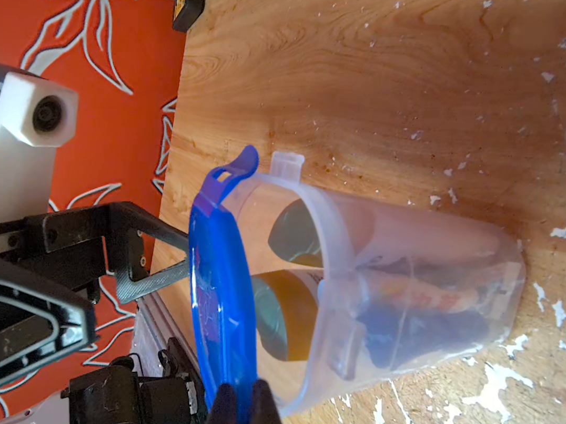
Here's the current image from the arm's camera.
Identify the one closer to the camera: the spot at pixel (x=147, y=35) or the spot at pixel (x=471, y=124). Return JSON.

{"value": "spot at pixel (x=471, y=124)"}

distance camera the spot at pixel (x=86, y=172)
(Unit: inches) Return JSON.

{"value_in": 23.7}

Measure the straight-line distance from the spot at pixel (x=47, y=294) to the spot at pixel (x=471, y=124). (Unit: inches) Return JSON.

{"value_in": 9.0}

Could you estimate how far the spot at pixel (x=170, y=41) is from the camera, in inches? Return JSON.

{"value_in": 25.1}

